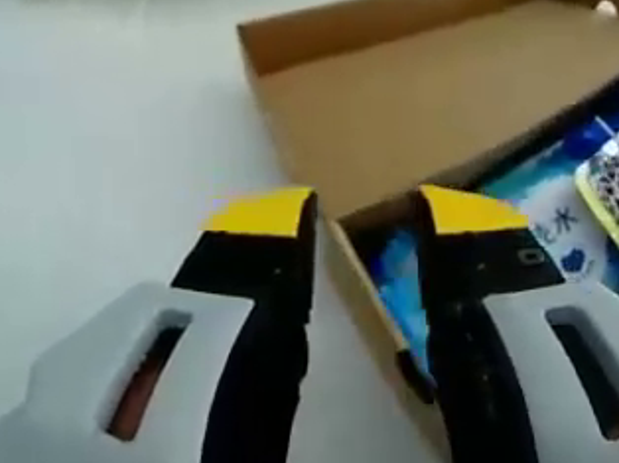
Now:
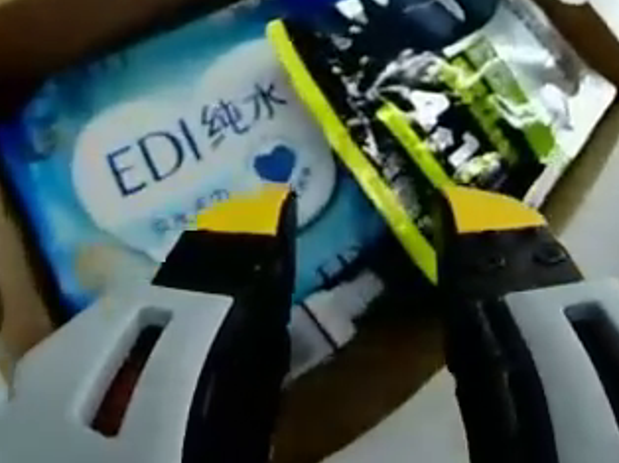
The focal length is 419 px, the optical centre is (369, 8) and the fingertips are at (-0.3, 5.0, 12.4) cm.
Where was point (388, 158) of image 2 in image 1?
out of view
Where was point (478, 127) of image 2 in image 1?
out of view
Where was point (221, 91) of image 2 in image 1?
[535, 218]
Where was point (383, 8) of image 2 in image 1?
out of view
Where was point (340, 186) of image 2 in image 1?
[609, 268]
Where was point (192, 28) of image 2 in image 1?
[511, 175]
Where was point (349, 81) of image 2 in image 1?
[616, 199]
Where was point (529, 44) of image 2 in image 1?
out of view
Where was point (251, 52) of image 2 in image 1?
[551, 187]
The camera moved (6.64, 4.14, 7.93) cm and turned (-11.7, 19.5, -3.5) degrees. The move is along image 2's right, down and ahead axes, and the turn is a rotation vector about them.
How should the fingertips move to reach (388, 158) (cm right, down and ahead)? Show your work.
Same point in image 1: out of view, so can't triangulate
Depth by eye: about 14.0 cm
Right of the camera: about 0.7 cm
Down from the camera: about 5.2 cm
Offset = (right, down, depth) - fingertips = (0.7, 5.2, 14.0) - (-0.3, 5.0, 12.4) = (1.0, 0.2, 1.6) cm
Between the fingers? no
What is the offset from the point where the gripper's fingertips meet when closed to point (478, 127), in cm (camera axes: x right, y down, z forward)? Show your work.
Same point in image 1: out of view, so can't triangulate
Depth by eye: about 16.2 cm
Right of the camera: about 4.4 cm
Down from the camera: about 4.8 cm
Offset = (right, down, depth) - fingertips = (4.4, 4.8, 16.2) - (-0.3, 5.0, 12.4) = (4.7, -0.2, 3.8) cm
Between the fingers? no
